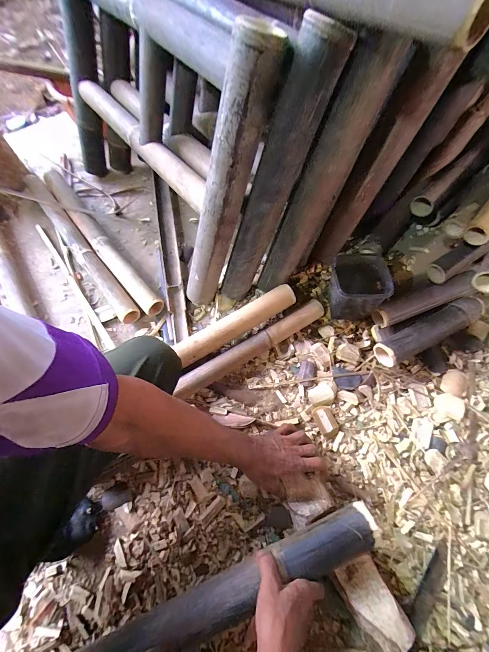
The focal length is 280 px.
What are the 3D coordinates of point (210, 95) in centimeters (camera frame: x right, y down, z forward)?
(-6.8, -47.0, 57.7)

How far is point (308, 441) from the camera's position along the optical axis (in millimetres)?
542

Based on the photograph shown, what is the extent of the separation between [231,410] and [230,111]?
533 mm

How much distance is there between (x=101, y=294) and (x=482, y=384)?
90.3 centimetres

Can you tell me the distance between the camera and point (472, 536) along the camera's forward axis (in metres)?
0.502

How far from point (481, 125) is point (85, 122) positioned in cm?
107.0

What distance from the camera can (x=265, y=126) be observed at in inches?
17.03

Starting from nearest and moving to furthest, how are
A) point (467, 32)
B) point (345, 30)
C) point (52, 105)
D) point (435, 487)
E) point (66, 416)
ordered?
1. point (66, 416)
2. point (467, 32)
3. point (345, 30)
4. point (435, 487)
5. point (52, 105)

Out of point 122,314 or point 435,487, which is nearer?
point 435,487

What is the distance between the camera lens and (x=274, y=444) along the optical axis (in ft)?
1.647

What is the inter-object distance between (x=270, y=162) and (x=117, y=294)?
1.509ft

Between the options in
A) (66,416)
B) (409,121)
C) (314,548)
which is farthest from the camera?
(409,121)

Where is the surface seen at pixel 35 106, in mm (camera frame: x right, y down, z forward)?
(-1042, -1091, 1409)

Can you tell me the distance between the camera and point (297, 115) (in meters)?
0.429

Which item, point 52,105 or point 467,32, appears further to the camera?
point 52,105

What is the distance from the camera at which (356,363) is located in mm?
639

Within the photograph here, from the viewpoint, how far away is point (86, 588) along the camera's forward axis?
19.77 inches

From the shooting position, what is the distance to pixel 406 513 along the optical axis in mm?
523

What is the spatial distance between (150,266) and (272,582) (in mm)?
715

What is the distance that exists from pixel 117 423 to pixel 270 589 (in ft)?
1.038

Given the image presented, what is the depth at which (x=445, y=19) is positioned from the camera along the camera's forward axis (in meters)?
0.258

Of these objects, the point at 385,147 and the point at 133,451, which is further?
the point at 385,147

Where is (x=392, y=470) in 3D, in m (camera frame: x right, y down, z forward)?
(0.286, 0.279, 0.548)
